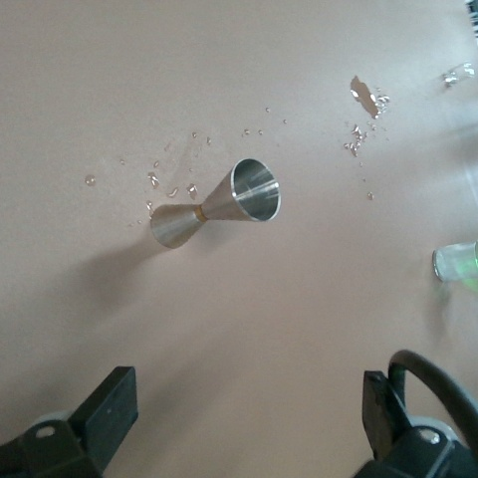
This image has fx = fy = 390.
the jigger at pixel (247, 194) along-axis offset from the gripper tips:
13.9 cm
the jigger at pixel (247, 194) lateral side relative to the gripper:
left
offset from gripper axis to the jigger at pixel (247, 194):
1.0 cm to the left, then 8.7 cm up
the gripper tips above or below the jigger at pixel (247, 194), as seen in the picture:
below
